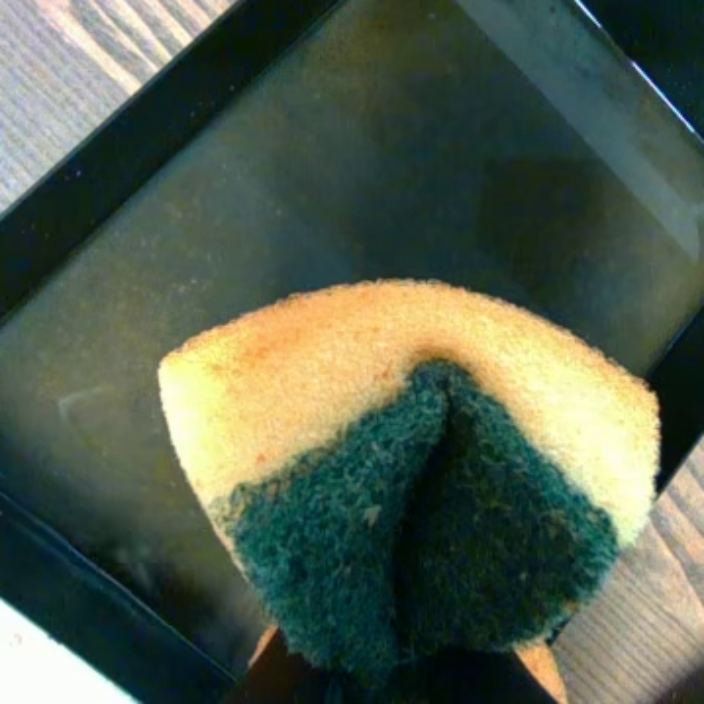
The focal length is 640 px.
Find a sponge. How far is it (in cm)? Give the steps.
Location: (414, 440)
Edges: (208, 513), (655, 419)
Size in pixels = √((655 − 208)² + (513 − 419)²) = 457 px
Actual size ≈ 4.7 cm
Depth = focal length × actual size / size in pixels = 640 × 4.7 / 457 = 6.6 cm
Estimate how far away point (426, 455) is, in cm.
6.8
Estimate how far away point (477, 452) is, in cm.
6.4
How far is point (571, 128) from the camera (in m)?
0.236
